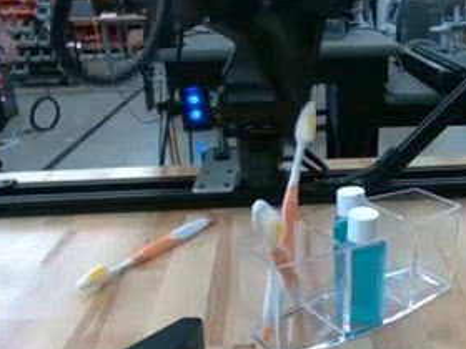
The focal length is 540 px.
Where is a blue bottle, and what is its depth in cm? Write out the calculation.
Position in the image: (363, 216)
Opposite edges: (366, 206), (366, 329)
Apparent size = 329 - 206 = 123 px
True size ≈ 9.7 cm
Distance from the camera = focal length * true size / apparent size = 540 * 9.7 / 123 = 42.6 cm
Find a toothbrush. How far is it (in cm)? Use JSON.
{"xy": [190, 230], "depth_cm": 58.0}
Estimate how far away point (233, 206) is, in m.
0.65
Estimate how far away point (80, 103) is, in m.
4.81
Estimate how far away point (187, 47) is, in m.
0.93
